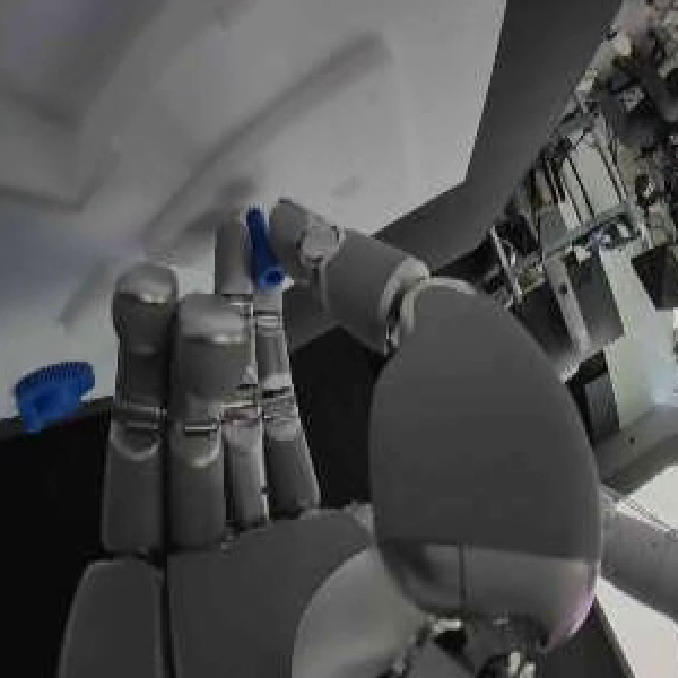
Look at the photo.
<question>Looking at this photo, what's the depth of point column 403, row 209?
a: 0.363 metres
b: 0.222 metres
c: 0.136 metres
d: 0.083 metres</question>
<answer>b</answer>
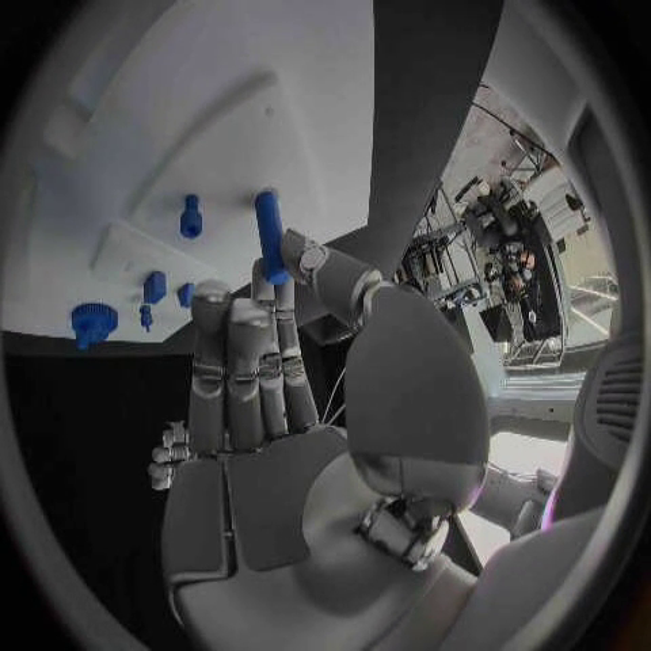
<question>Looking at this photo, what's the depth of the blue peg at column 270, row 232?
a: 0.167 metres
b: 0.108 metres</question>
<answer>b</answer>
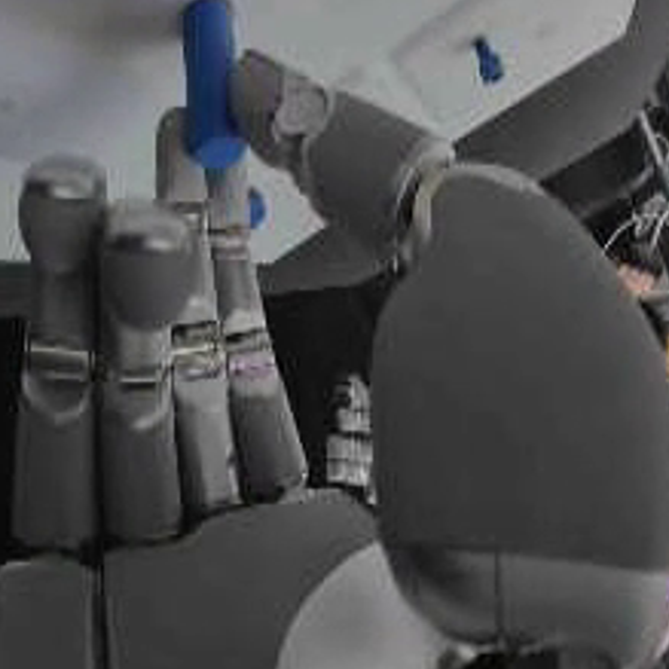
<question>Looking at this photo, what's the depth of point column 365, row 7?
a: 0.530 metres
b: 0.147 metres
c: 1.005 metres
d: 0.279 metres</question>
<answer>b</answer>
